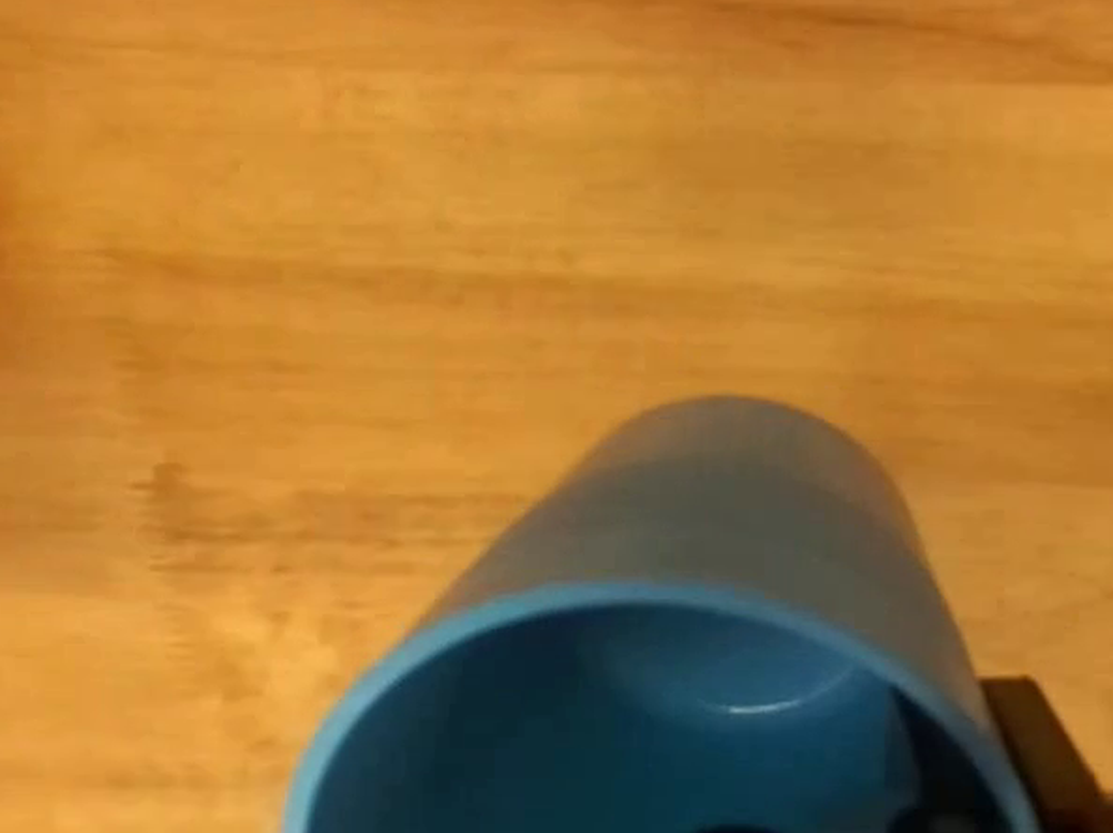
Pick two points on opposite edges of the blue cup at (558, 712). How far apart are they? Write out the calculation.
True span ≈ 7.0 cm
Endpoints: (301, 770), (954, 625)
Apparent span = sqrt((954 - 301)^2 + (770 - 625)^2) = 669 px
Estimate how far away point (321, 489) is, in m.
0.28
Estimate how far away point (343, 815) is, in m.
0.15
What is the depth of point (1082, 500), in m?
0.28
